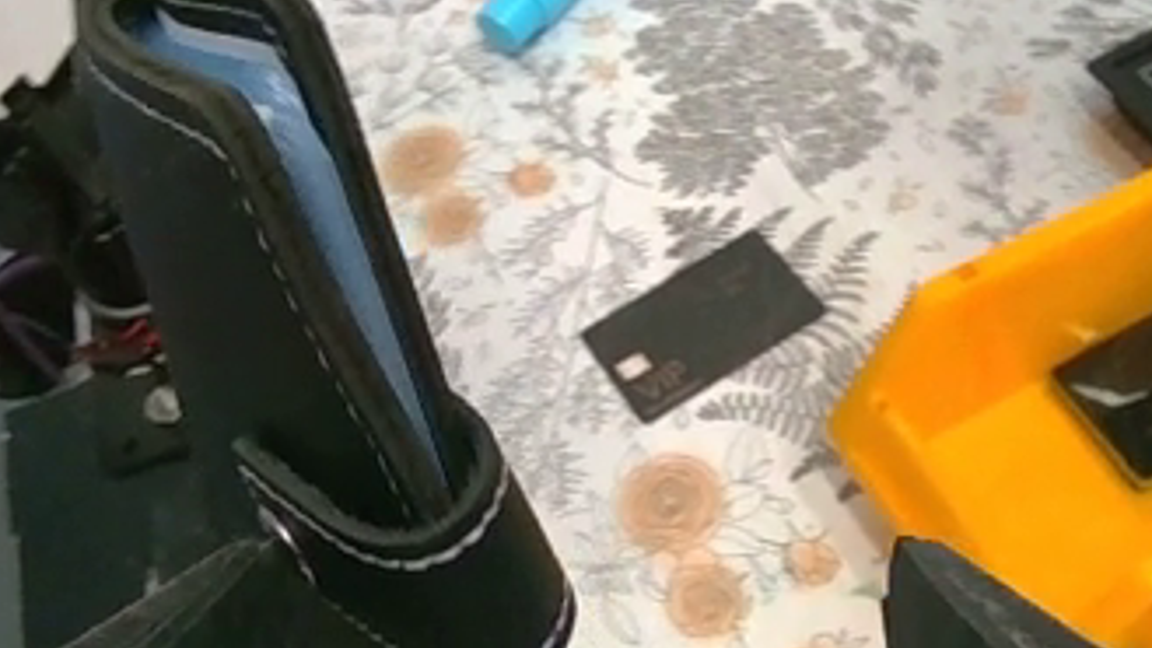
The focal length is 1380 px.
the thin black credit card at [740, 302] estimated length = 8 cm
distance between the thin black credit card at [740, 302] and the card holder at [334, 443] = 43 cm
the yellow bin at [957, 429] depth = 49 cm
